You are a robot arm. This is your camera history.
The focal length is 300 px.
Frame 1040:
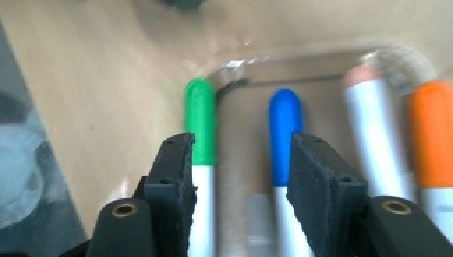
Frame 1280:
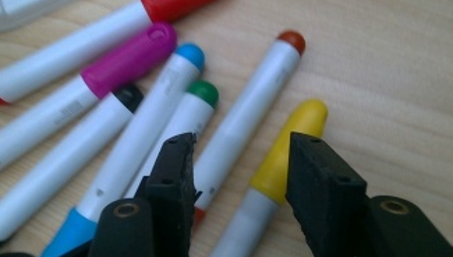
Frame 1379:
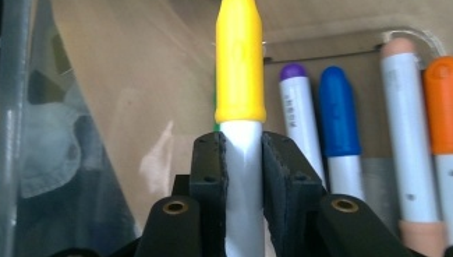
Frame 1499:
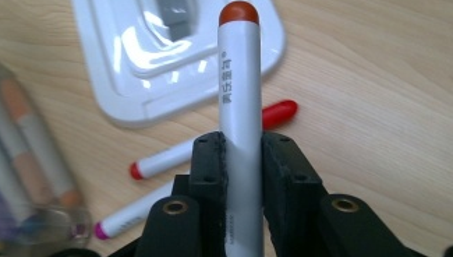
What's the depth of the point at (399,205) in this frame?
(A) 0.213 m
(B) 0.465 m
A
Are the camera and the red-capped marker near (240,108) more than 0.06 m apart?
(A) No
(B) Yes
B
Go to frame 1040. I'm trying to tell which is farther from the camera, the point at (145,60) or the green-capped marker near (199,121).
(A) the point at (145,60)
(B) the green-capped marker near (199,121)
A
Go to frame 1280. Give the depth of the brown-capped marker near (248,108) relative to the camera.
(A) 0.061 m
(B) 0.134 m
B
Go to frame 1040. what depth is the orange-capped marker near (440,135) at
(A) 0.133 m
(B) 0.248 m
A
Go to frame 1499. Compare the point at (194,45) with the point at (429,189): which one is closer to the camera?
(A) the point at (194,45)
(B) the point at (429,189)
B
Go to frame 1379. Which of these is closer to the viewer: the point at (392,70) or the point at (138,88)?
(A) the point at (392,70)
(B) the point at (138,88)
A
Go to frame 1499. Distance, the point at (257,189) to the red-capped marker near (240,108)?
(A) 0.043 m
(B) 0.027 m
B
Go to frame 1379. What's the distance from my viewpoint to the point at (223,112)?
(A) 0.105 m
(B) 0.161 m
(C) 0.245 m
A
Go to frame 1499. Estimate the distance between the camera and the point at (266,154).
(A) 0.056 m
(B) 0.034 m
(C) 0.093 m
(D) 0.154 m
C
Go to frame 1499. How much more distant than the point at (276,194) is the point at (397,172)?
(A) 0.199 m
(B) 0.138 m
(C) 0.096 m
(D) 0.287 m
B
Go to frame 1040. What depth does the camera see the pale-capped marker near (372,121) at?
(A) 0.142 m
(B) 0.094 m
A
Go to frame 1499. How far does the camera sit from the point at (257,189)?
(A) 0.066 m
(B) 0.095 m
B
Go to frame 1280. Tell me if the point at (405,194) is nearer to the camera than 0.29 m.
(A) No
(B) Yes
B
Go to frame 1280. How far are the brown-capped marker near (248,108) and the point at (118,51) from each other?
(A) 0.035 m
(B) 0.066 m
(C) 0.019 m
B
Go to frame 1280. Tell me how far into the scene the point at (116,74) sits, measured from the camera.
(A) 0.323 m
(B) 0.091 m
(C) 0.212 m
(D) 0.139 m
D
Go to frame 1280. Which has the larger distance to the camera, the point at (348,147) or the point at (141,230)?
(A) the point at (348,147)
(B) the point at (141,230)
A
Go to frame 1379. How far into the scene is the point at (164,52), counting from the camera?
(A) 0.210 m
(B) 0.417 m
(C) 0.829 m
A
